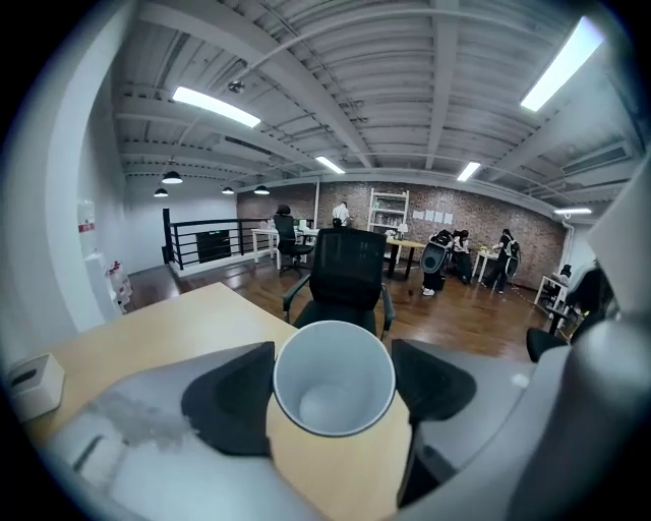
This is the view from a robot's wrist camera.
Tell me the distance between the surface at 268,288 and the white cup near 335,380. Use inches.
~86.4 in
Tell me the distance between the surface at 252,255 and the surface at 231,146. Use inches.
~95.9 in
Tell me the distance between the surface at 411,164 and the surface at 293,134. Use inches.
~120.8 in
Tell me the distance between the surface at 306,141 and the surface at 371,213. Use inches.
~95.1 in
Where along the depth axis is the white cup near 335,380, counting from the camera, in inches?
~3.8 in
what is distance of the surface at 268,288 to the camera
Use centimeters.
~209.4 cm
